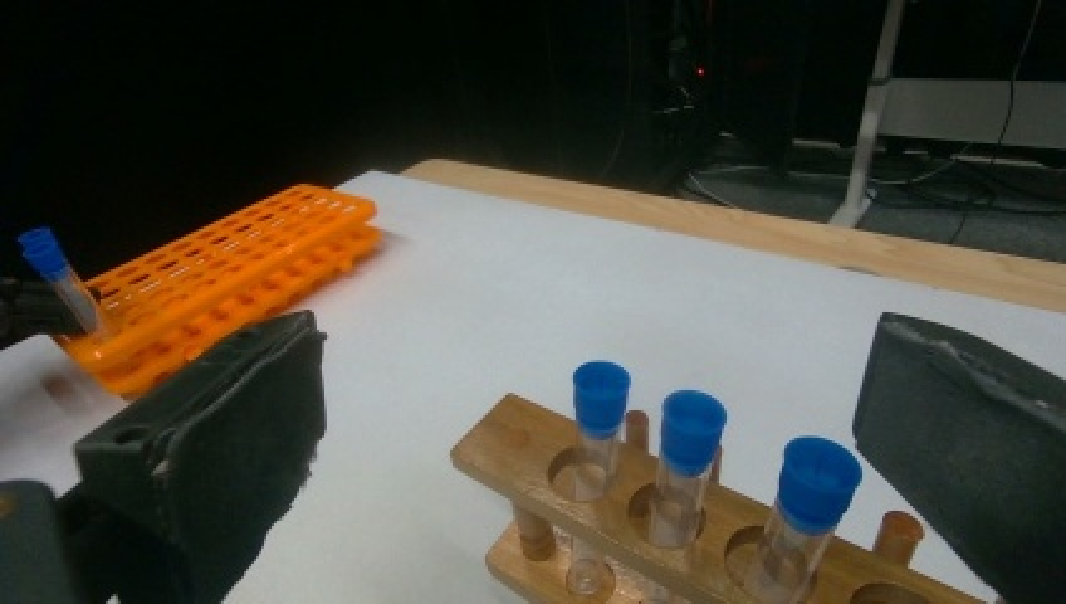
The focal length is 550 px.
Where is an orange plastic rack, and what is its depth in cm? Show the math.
Position in the image: (242, 268)
Opposite edges: (77, 360), (349, 197)
Size in pixels = √((349 − 77)² + (360 − 197)²) = 317 px
True size ≈ 23.6 cm
Distance from the camera = focal length × true size ÷ size in pixels = 550 × 23.6 ÷ 317 = 40.9 cm
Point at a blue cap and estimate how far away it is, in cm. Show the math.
Position in the image: (695, 411)
Opposite edges: (693, 391), (693, 474)
Size in pixels = 474 − 391 = 83 px
True size ≈ 2.2 cm
Distance from the camera = focal length × true size ÷ size in pixels = 550 × 2.2 ÷ 83 = 14.6 cm
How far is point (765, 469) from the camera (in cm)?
26.5
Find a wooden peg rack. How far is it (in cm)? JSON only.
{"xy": [511, 454], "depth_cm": 18.7}
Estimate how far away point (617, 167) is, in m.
1.665
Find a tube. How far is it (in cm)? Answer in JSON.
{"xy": [820, 481], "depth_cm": 12.2}
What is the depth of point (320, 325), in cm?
42.2
